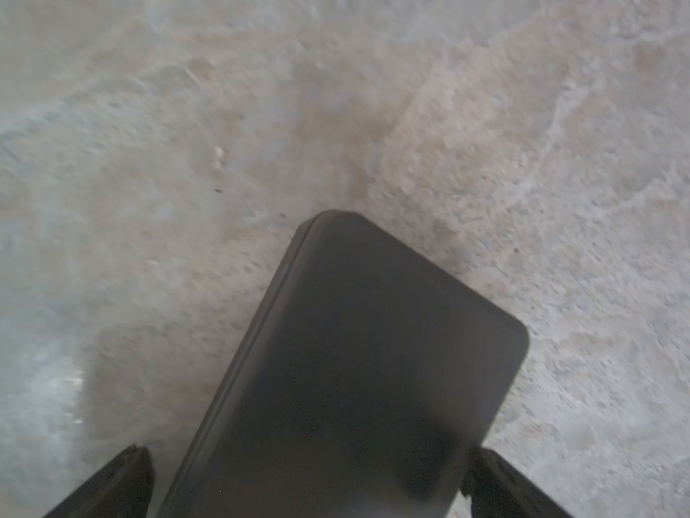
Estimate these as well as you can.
**How much distance separates the camera from the spot at pixel (32,492)?**
3.1 inches

**Find the distance between the spot at pixel (381,468) and the camera.**
3.4 inches

**What's the camera's distance to the spot at pixel (247,55)?**
3.5 inches

